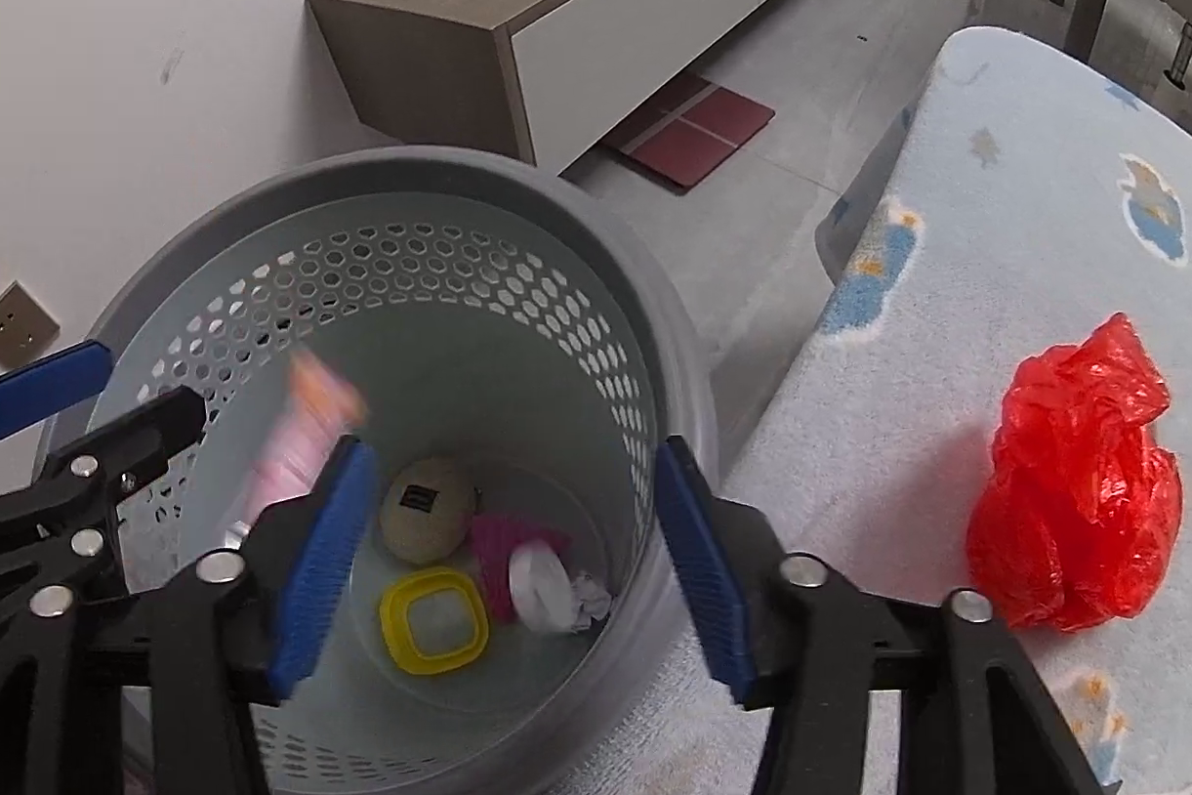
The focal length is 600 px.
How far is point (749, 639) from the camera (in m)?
0.066
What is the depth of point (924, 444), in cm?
15.4
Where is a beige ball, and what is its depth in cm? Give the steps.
Location: (430, 504)
Opposite edges: (388, 490), (467, 530)
Span in pixels = sqrt((467 - 388)**2 + (530 - 490)**2) = 89 px
Actual span ~ 6.0 cm
Distance = focal length * actual span / span in pixels = 600 * 6.0 / 89 = 40.4 cm
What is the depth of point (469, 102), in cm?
55.6
